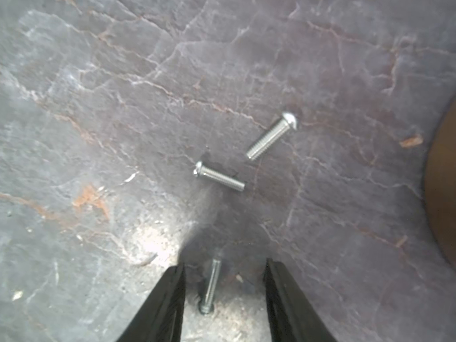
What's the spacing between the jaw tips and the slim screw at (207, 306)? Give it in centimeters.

I estimate 1.6 cm.

